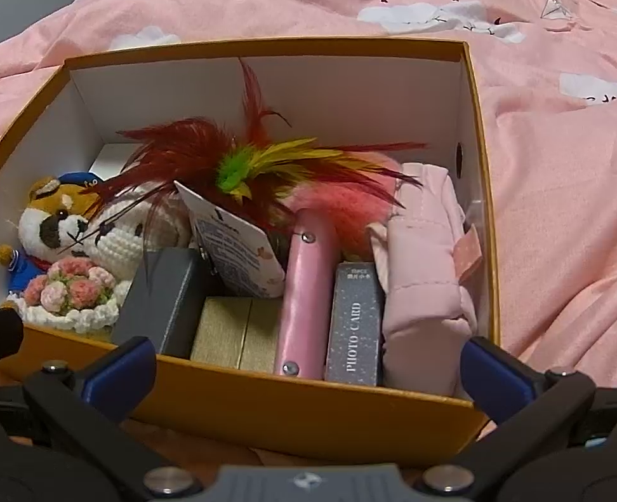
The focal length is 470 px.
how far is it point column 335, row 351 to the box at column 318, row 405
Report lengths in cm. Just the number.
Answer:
4.2
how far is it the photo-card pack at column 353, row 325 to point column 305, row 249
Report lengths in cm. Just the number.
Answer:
4.2
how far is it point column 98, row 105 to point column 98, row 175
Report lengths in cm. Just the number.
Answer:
5.6
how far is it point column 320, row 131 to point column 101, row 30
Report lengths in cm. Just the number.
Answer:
36.4
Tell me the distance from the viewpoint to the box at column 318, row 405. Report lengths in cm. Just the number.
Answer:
16.1
